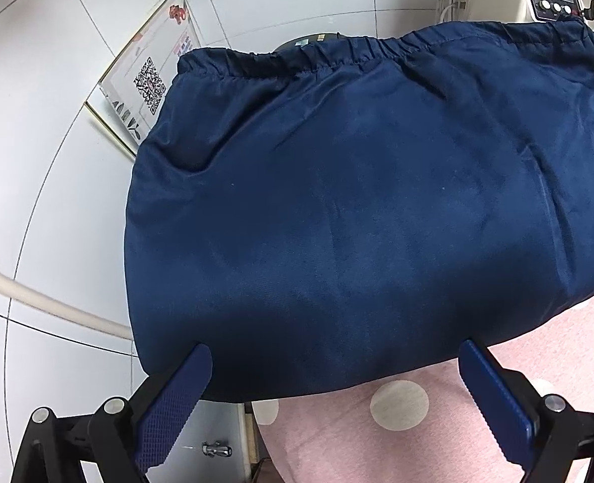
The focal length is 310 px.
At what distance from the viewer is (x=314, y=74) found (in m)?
0.250

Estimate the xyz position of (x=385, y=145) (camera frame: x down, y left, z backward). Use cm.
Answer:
(-7.2, -6.4, -21.3)

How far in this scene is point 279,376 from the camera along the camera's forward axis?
0.200m

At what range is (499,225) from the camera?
0.578ft

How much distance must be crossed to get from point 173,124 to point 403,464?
44.6 cm

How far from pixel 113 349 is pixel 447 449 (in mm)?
572

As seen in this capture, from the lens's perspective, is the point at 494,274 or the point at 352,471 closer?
the point at 494,274

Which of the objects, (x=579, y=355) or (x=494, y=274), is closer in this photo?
(x=494, y=274)

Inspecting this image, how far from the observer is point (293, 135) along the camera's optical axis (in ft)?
0.780

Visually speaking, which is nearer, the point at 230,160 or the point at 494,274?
the point at 494,274

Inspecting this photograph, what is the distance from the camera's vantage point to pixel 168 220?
0.225m

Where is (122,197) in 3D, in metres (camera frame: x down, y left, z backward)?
(-0.094, 0.379, -0.582)

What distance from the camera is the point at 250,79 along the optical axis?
0.239 metres

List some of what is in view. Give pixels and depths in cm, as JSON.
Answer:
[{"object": "navy garment", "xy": [387, 214], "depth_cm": 19.2}]

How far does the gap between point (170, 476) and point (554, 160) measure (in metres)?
0.876

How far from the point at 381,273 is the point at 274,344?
0.083m

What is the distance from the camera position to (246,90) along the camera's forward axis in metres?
0.242

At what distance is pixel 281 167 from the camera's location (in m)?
0.226
